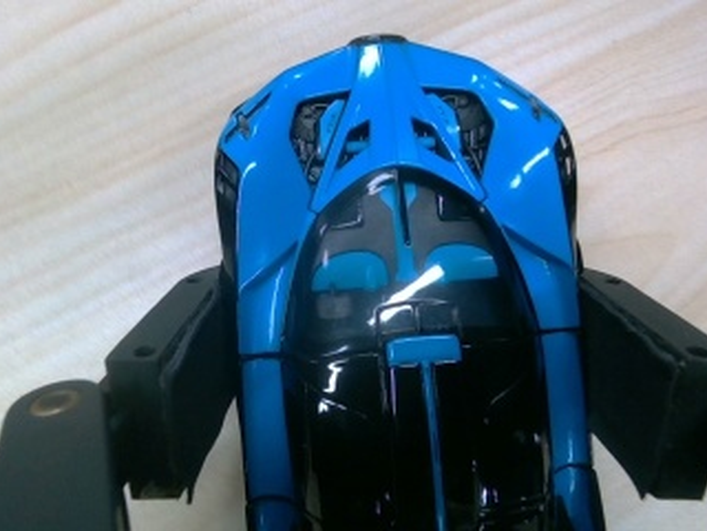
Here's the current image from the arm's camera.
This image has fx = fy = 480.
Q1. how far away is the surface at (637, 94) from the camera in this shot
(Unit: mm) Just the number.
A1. 134

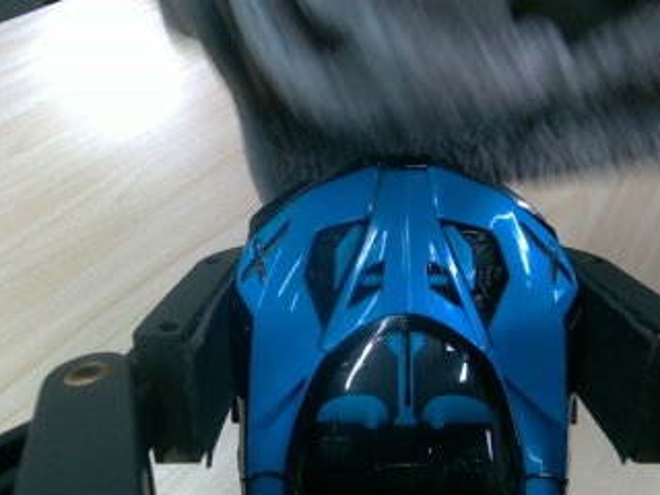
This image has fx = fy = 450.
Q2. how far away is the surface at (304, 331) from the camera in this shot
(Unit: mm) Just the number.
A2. 74

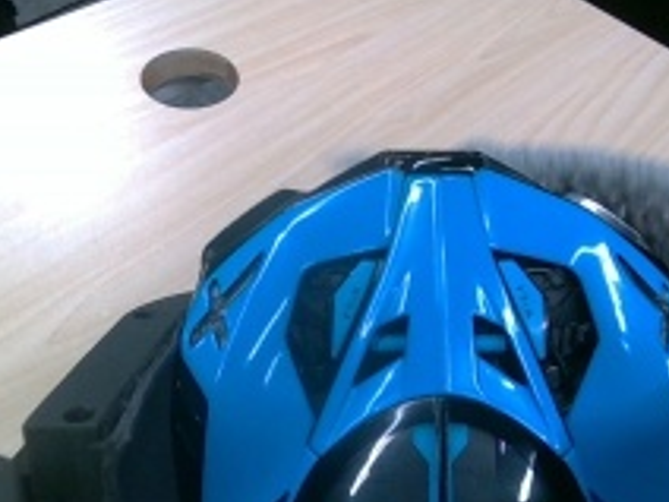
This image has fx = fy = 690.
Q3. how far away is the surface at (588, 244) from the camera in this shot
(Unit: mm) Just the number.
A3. 78

